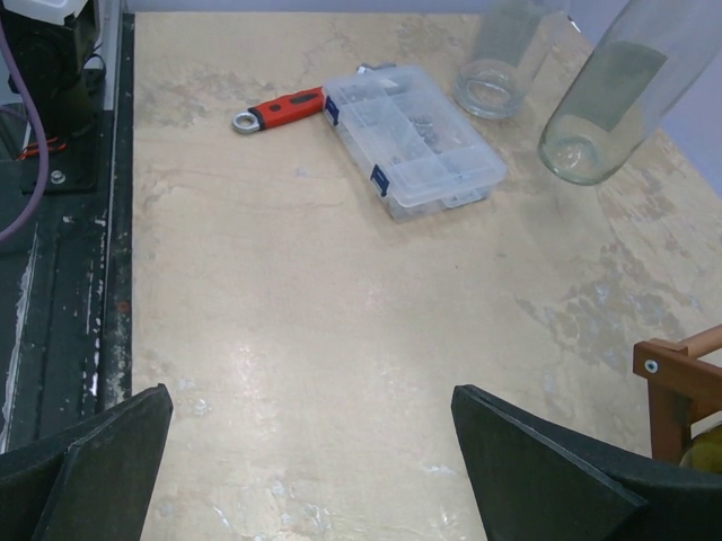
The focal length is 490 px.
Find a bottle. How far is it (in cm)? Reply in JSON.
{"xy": [663, 40], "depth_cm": 37.0}
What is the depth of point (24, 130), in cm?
52.9
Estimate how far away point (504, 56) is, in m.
0.593
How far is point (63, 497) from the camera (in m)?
0.082
